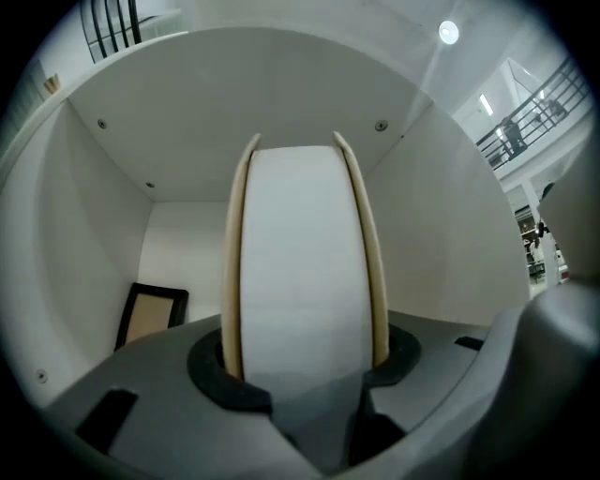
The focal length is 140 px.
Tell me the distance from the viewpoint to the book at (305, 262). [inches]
2.8 inches
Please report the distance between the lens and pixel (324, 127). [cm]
12.6 centimetres
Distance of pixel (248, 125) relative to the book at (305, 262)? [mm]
148 millimetres
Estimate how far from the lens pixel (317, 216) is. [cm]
7.9 centimetres
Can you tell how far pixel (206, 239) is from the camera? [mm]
204 millimetres
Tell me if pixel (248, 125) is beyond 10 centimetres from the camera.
yes
